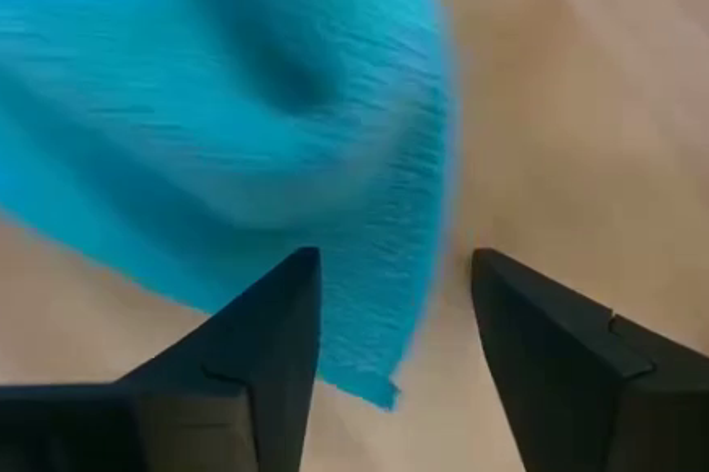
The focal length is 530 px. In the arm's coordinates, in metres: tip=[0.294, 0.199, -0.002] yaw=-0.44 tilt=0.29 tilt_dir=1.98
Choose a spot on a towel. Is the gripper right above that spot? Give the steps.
Towel: at (387, 329)
Going straight down, the gripper lands at: (415, 266)
Error right in the picture ~ -0.006 m
Error up in the picture ~ -0.016 m
Picture right, in the arm's axes = (cos(yaw), sin(yaw)) = (cos(-0.44), sin(-0.44)) = (0.905, -0.426)
Picture up, in the arm's axes = (-sin(yaw), cos(yaw)) = (0.426, 0.905)
Move = error right * picture right + error up * picture up = -0.006 * (0.905, -0.426) + (-0.016) * (0.426, 0.905) = (-0.012, -0.012) m
Target = tip + move = (0.294, 0.199) + (-0.012, -0.012) = (0.282, 0.187) m
Length of the move = sqrt((-0.012)**2 + (-0.012)**2) = 0.017 m
Lined up (within 0.02 m)? 0.017 < 0.02, so yes
